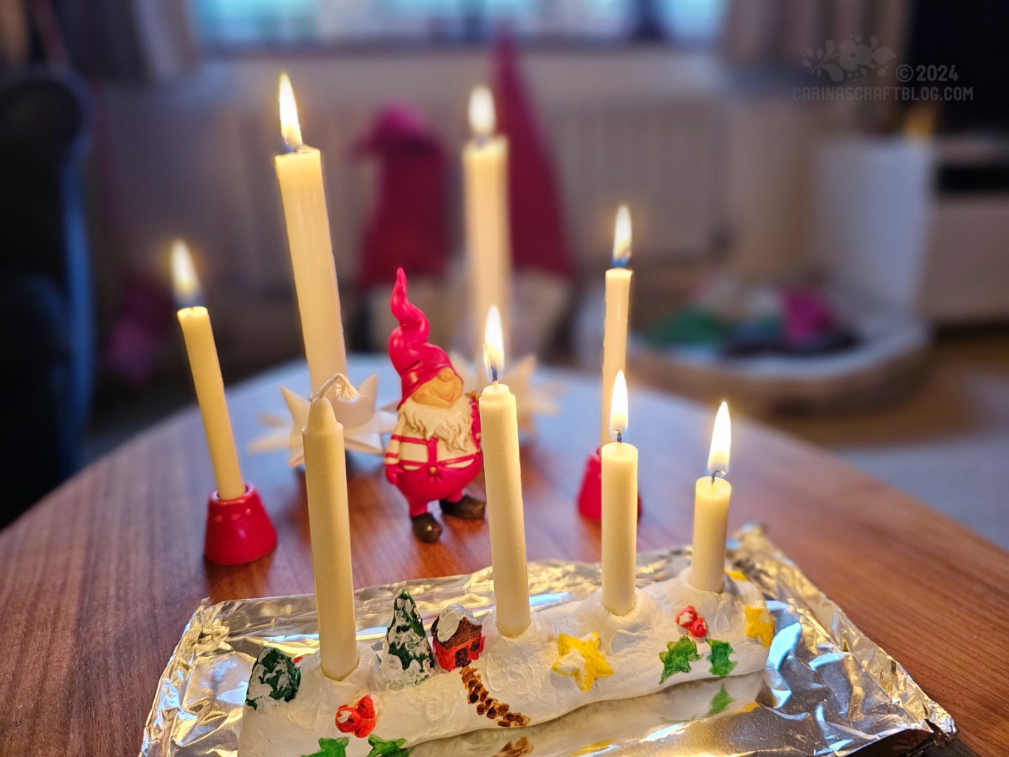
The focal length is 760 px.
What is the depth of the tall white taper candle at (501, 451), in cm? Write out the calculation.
Edge pixels: (490, 307), (513, 636)
Physical size ≈ 20.9 cm
Apparent size = √((513 - 490)² + (636 - 307)²) = 330 px
Distance = focal length × physical size / apparent size = 760 × 20.9 / 330 = 48.1 cm
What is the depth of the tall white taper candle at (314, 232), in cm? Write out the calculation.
Edge pixels: (285, 73), (324, 384)
Physical size ≈ 26.6 cm
Apparent size = √((324 - 285)² + (384 - 73)²) = 313 px
Distance = focal length × physical size / apparent size = 760 × 26.6 / 313 = 64.6 cm
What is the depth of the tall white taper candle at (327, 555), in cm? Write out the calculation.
Edge pixels: (320, 396), (339, 680)
Physical size ≈ 17.5 cm
Apparent size = √((339 - 320)² + (680 - 396)²) = 285 px
Distance = focal length × physical size / apparent size = 760 × 17.5 / 285 = 46.7 cm
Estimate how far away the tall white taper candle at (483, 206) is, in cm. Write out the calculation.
Edge pixels: (471, 93), (479, 358)
Physical size ≈ 27.6 cm
Apparent size = √((479 - 471)² + (358 - 93)²) = 265 px
Distance = focal length × physical size / apparent size = 760 × 27.6 / 265 = 79.2 cm
